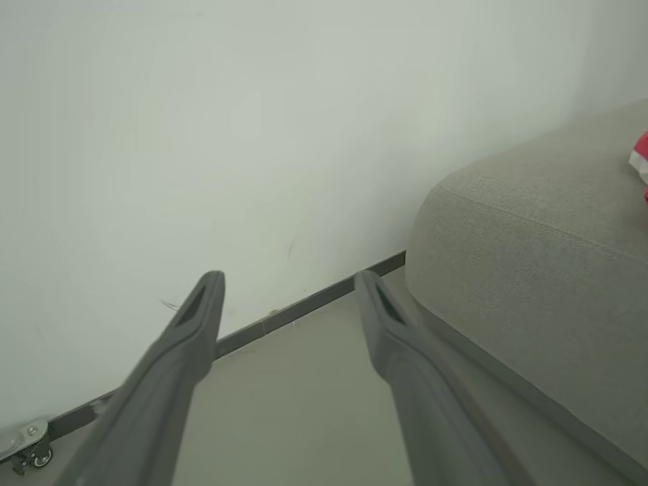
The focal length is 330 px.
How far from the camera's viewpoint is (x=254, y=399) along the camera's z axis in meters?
0.64

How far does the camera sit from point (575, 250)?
39.9cm

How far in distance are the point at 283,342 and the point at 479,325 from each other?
40.4cm

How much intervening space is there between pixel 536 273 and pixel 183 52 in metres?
0.57

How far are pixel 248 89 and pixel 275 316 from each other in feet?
1.62

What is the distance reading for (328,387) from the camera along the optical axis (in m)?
0.65

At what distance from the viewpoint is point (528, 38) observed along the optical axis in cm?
83.8

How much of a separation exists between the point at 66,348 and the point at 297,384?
43.0 centimetres

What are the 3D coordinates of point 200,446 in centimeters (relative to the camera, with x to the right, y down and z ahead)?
(-21.8, 36.3, 57.1)

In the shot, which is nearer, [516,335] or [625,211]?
[625,211]

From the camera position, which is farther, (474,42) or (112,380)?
(474,42)

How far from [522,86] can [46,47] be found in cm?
105.2

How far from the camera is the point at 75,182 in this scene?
0.45 metres

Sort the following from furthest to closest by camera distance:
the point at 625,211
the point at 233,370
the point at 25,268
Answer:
the point at 233,370 → the point at 25,268 → the point at 625,211

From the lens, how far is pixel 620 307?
0.36 metres

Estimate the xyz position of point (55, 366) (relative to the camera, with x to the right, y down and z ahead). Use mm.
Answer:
(-481, 223, 546)

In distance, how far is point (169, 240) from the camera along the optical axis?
56.7 cm

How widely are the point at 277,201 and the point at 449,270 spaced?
33.7 cm

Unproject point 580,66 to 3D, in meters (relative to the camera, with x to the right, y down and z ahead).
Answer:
(0.782, -0.539, 1.015)

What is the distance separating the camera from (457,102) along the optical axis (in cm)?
80.2

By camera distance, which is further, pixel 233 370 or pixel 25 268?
pixel 233 370

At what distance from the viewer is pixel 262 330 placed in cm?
76.8

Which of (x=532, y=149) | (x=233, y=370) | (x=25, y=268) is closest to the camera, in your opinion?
(x=25, y=268)
